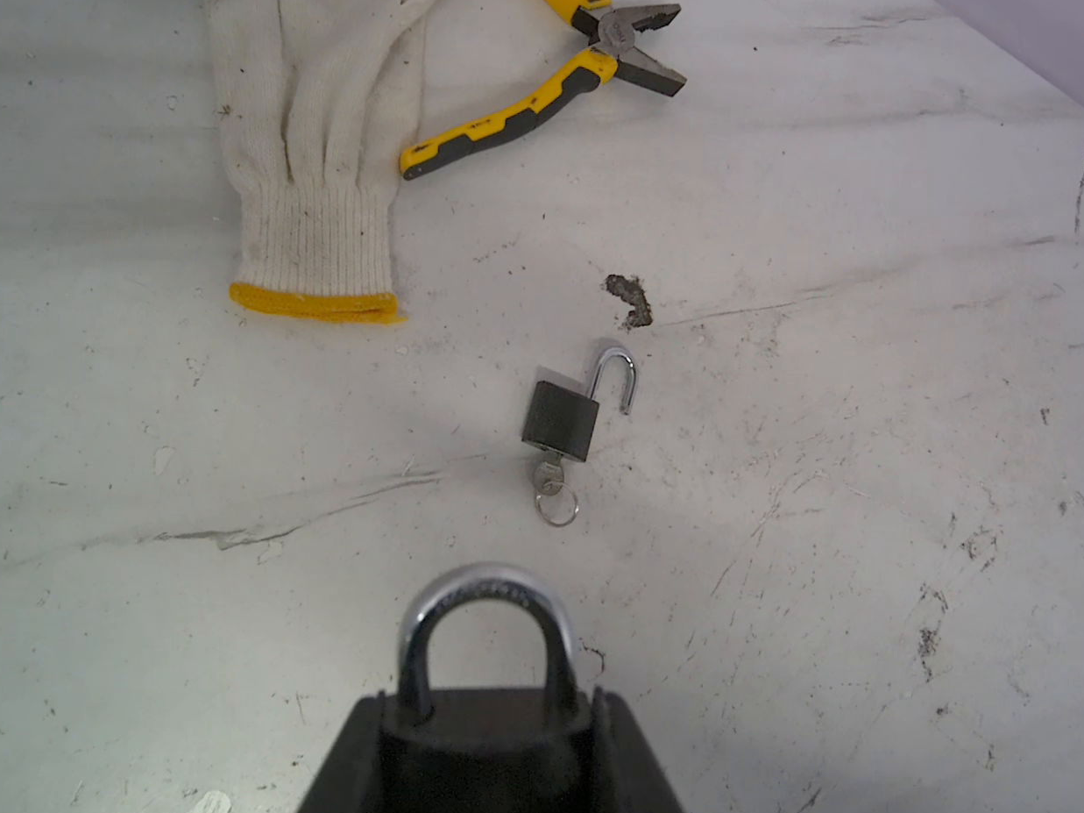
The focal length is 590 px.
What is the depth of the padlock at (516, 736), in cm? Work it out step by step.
Real span ≈ 2.9 cm
Endpoints: (380, 736), (591, 736)
Span in the image = 591 − 380 = 211 px
Distance = focal length × real span ÷ span in the image = 590 × 2.9 ÷ 211 = 8.1 cm
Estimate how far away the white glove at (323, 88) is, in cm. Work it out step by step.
Real span ≈ 8.8 cm
Endpoints: (214, 65), (419, 110)
Span in the image = √((419 − 214)² + (110 − 65)²) = 210 px
Distance = focal length × real span ÷ span in the image = 590 × 8.8 ÷ 210 = 24.7 cm
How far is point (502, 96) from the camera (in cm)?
29.8
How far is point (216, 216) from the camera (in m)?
0.255
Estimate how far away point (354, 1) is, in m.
0.268
